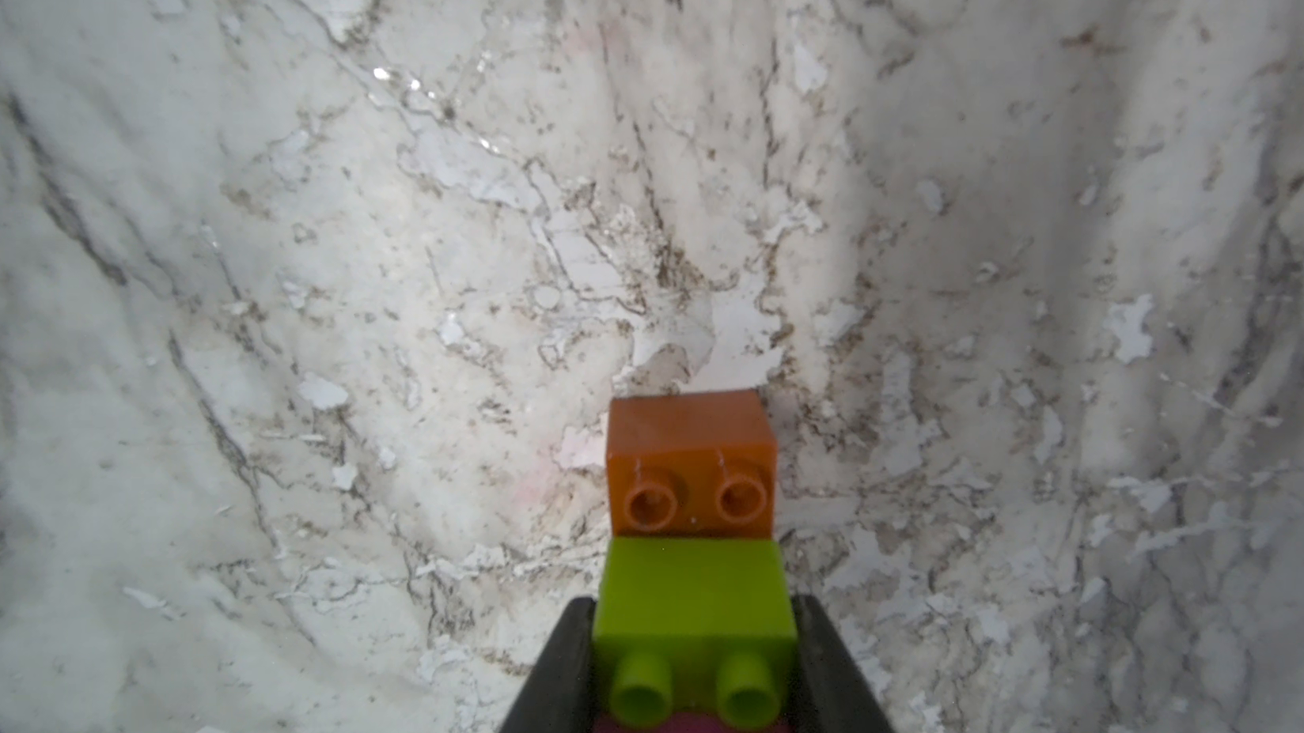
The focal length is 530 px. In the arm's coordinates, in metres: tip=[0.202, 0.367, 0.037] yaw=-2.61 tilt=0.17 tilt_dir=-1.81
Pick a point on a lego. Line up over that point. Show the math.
Lego: pixel (688, 679)
Spot straight below the gripper: (683, 634)
Offset right in the picture ≈ -0.001 m
Offset up in the picture ≈ 0.005 m (measured parallel to the ground, though from here the point appears below the landing spot)
Picture right, in the arm's axes = (cos(yaw), sin(yaw)) = (cos(-2.61), sin(-2.61)) = (-0.862, -0.507)
Picture up, in the arm's axes = (-sin(yaw), cos(yaw)) = (0.507, -0.862)
Move = offset right · picture right + offset up · picture up = -0.001 · (-0.862, -0.507) + 0.005 · (0.507, -0.862) = (0.003, -0.004) m
New position = tip + move = (0.202, 0.367) + (0.003, -0.004) = (0.205, 0.363) m
Distance to move = √(0.003² + (-0.004)²) = 0.005 m
Lined up already (within 0.02 m)? 0.005 < 0.02, so yes
